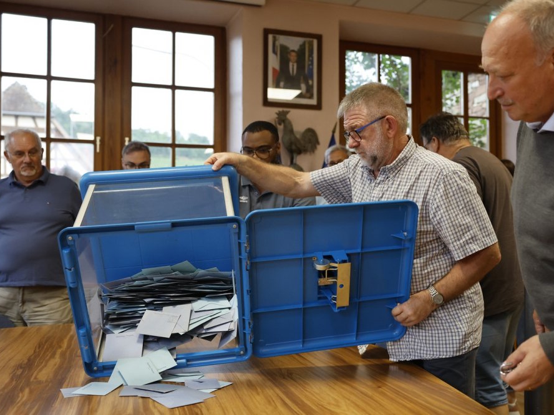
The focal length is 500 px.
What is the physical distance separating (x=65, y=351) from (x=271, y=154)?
1204mm

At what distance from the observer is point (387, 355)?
1.25 meters

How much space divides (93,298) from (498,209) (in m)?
1.76

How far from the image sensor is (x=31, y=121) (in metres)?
3.71

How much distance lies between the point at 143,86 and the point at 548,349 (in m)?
3.60

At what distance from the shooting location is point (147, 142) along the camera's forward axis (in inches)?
155

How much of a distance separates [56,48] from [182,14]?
963 mm

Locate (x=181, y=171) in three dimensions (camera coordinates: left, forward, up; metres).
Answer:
(0.23, 1.20, 0.08)

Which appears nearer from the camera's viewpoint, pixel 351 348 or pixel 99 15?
pixel 351 348

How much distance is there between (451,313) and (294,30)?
3167mm

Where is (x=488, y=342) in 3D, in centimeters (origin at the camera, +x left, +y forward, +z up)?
(-89, 212, -57)

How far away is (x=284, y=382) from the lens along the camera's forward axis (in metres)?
1.06

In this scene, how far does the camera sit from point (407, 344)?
1.19 meters

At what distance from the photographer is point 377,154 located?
53.4 inches

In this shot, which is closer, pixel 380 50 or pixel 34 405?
pixel 34 405

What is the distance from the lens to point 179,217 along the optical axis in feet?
4.43

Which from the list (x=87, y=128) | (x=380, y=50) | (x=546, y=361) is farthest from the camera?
(x=380, y=50)

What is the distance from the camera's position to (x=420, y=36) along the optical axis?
4430 millimetres

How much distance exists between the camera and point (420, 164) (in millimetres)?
1288

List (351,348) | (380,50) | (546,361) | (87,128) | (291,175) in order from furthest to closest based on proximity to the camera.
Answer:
(380,50) > (87,128) > (291,175) > (351,348) > (546,361)

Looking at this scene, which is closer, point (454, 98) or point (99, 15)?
point (99, 15)

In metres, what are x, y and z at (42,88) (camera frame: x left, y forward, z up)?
(1.72, 3.74, 0.88)

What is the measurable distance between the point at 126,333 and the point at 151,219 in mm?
340
